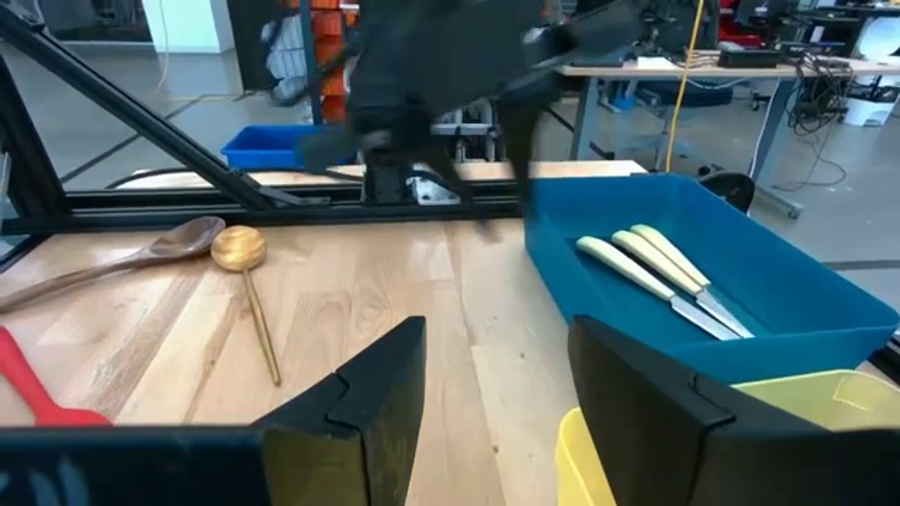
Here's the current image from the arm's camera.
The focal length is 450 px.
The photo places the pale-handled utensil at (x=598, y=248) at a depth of 17.4 inches.
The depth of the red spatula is 11.0 inches.
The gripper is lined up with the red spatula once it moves 10.3 inches to the left and 5.4 inches down.
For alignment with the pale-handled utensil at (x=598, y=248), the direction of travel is right.
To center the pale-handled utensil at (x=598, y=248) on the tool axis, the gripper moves 5.1 inches to the right and 3.7 inches down.
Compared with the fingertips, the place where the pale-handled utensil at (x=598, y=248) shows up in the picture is higher.
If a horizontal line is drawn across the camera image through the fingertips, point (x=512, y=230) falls above it.
